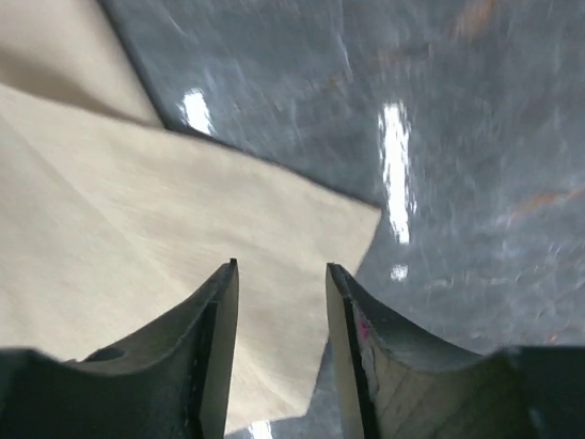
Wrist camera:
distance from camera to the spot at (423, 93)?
~0.206 m
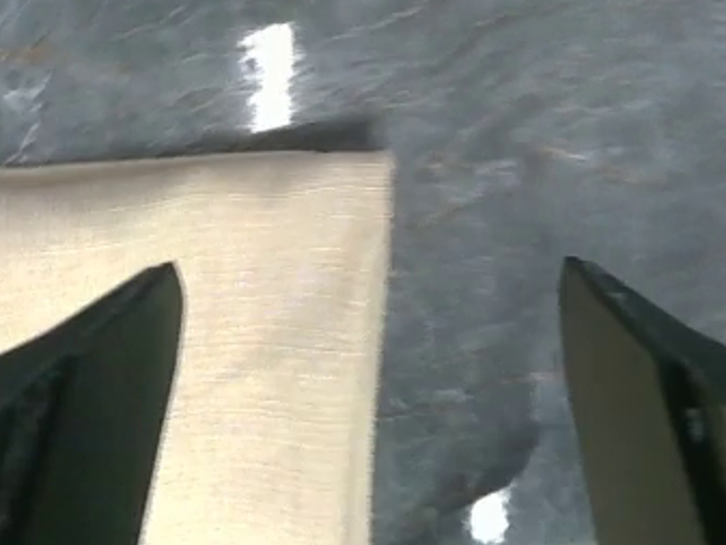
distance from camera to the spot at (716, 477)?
~0.086 m
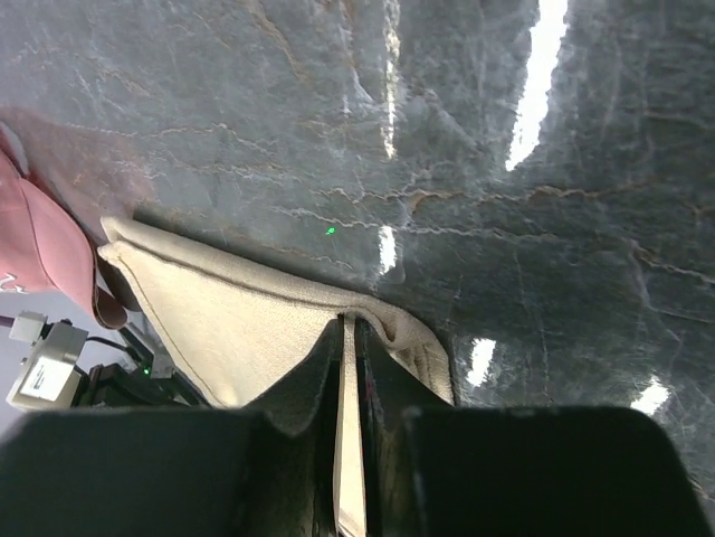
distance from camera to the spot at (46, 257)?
~0.446 m
